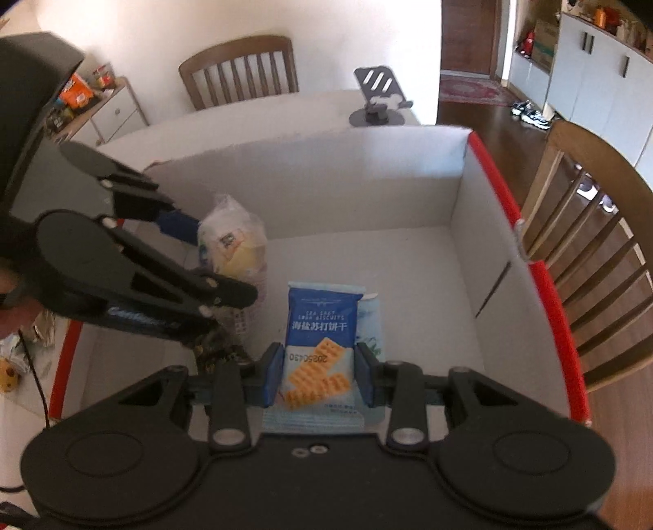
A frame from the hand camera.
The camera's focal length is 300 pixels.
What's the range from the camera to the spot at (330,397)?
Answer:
13.4 cm
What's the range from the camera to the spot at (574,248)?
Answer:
103.5 cm
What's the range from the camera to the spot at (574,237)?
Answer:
44.3 cm
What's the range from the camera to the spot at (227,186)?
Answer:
23.9 cm
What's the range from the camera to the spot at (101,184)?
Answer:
13.1 cm
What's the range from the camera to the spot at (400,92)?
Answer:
34.9 cm
